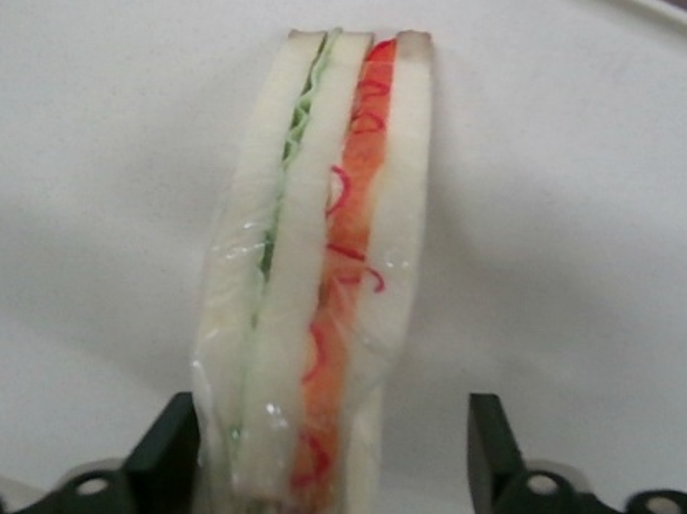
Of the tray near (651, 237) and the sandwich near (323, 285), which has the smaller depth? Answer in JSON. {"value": "sandwich"}
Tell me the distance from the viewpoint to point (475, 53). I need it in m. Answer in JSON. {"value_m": 0.20}
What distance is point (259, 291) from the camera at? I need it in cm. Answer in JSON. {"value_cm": 15}
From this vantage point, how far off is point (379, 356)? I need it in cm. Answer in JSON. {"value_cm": 14}
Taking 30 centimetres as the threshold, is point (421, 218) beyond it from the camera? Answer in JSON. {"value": false}
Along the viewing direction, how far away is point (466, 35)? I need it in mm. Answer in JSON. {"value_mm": 198}
